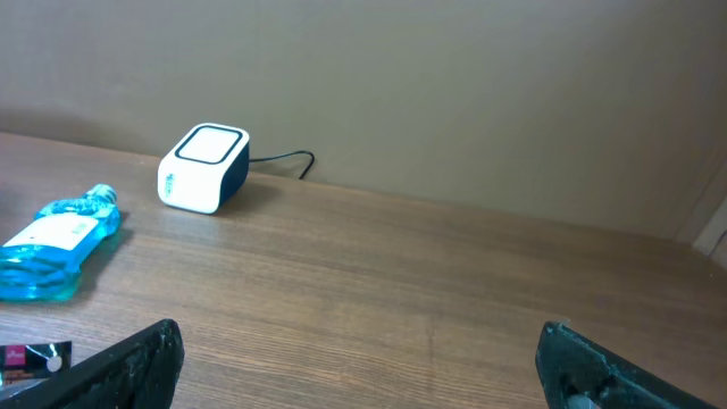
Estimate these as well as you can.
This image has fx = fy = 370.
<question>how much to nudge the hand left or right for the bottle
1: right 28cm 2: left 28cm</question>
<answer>2</answer>
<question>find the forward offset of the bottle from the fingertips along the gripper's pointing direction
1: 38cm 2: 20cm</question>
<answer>2</answer>
